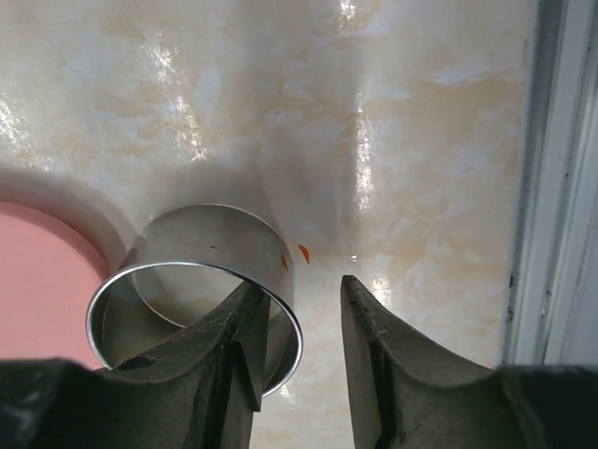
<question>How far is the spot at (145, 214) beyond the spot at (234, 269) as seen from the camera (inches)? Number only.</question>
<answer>1.0</answer>
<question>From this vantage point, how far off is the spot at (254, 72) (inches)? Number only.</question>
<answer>4.9</answer>
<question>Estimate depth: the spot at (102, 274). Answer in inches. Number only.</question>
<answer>6.2</answer>
